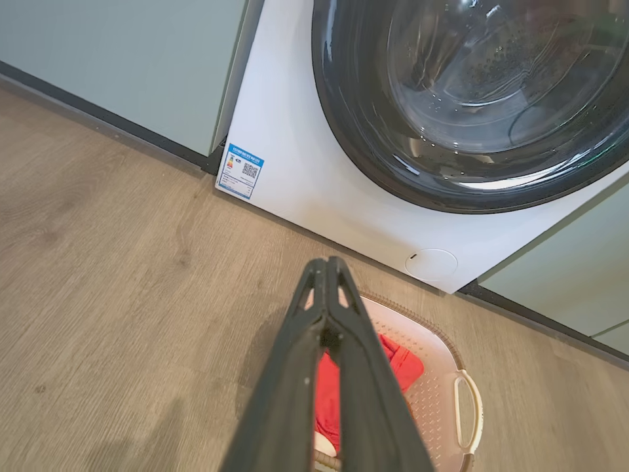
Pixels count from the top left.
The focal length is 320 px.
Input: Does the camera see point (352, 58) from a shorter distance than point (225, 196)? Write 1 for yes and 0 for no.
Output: 1
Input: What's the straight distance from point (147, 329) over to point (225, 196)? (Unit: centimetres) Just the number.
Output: 31.2
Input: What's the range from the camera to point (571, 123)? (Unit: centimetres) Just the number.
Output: 41.6
